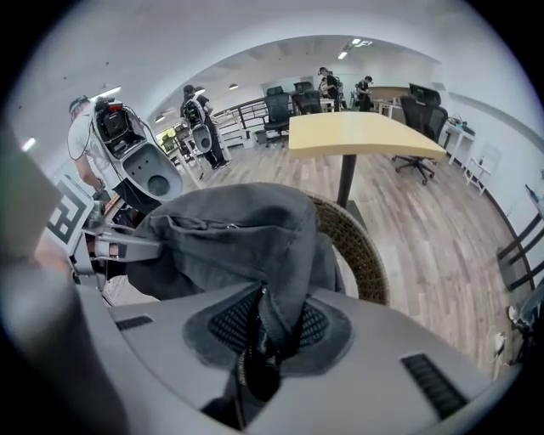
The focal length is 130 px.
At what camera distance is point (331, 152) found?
330mm

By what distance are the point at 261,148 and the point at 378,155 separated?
7.380 feet

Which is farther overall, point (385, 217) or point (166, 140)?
point (166, 140)

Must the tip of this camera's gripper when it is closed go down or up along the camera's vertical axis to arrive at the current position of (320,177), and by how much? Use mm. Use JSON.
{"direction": "up", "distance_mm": 543}

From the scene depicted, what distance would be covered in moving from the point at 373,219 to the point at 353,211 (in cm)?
19.1

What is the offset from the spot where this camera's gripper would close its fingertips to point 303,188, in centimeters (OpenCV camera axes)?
(33.4, -39.6, 127.5)

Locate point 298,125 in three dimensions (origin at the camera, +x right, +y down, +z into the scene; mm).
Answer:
(115, -445, 522)

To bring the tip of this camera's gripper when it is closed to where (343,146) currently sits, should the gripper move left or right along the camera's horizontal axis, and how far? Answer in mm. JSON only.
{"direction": "right", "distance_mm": 206}

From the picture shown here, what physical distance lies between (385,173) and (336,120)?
4.350ft

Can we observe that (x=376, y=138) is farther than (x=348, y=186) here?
No

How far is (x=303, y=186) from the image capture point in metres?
1.40

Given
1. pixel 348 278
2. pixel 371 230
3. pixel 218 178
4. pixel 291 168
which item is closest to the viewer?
pixel 348 278

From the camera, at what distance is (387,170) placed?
1.29 m

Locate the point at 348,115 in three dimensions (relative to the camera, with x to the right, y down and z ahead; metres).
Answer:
(0.441, -0.617, 0.570)

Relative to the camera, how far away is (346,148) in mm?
314

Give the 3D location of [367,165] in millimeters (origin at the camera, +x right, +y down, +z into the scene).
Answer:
(1257, -727, 1430)

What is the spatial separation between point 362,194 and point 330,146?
3.496 feet

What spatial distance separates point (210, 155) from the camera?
86.96 inches

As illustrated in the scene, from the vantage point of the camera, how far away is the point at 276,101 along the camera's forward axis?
6.683 feet

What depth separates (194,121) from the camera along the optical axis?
1630 mm

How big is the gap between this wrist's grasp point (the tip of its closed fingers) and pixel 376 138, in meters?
0.50

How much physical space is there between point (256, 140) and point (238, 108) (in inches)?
36.40

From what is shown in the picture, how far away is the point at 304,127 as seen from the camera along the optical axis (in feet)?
1.56

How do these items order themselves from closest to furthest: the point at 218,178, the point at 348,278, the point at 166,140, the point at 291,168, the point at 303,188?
1. the point at 348,278
2. the point at 303,188
3. the point at 291,168
4. the point at 218,178
5. the point at 166,140

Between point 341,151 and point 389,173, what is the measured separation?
160.9 cm

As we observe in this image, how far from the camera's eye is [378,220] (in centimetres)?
90.1
